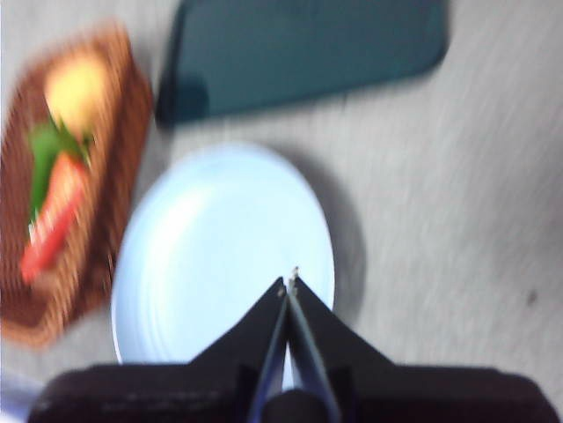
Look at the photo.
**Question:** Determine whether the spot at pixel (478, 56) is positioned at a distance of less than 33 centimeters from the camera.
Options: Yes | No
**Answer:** Yes

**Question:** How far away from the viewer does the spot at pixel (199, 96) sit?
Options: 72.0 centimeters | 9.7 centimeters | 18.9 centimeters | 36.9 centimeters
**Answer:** 36.9 centimeters

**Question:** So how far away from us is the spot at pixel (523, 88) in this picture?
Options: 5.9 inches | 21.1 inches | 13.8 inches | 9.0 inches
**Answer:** 9.0 inches

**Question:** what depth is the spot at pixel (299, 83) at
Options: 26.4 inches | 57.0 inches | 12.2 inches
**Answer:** 12.2 inches

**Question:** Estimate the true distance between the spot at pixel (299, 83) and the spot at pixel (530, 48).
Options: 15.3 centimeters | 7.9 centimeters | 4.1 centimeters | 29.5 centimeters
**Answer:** 15.3 centimeters

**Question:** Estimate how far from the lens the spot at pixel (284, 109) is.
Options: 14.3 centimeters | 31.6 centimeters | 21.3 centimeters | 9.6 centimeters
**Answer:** 31.6 centimeters

